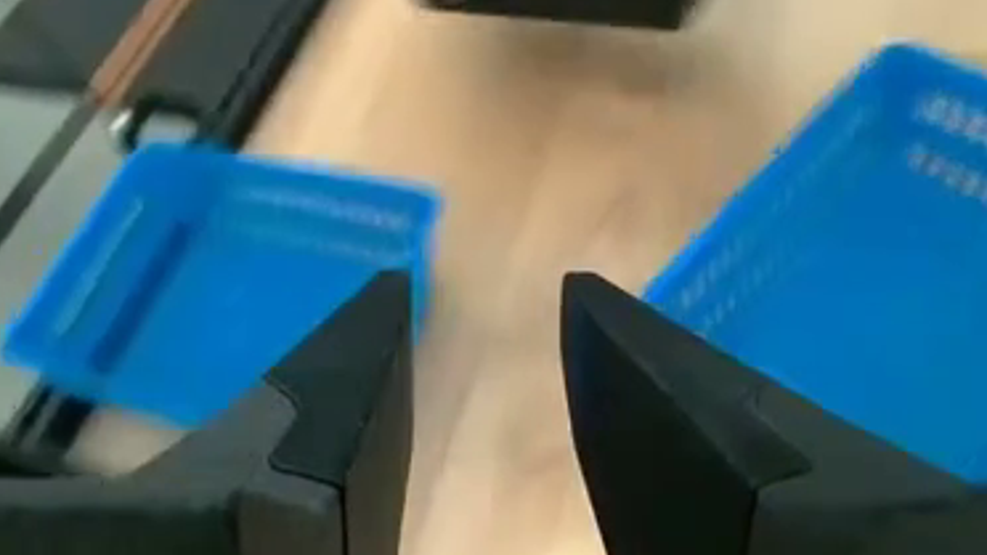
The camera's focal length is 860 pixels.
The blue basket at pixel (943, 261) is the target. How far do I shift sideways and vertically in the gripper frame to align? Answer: right 189 mm, then down 84 mm
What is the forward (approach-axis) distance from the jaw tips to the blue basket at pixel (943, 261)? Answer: 192 mm
